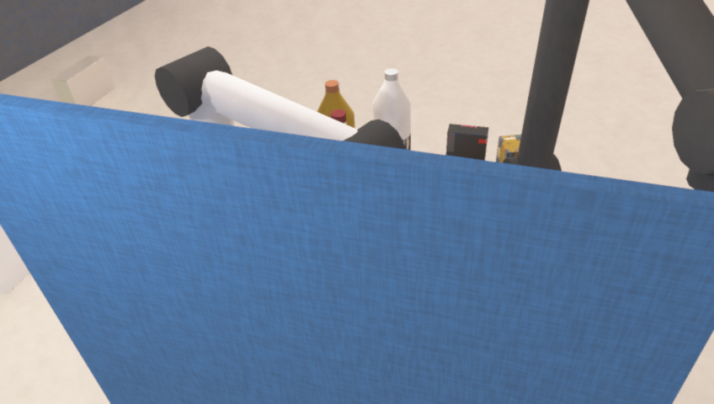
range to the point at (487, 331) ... 57.8 centimeters.
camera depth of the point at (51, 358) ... 217.8 centimeters.
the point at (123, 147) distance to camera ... 58.0 centimeters.
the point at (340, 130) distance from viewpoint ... 95.3 centimeters.
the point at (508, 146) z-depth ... 120.7 centimeters.
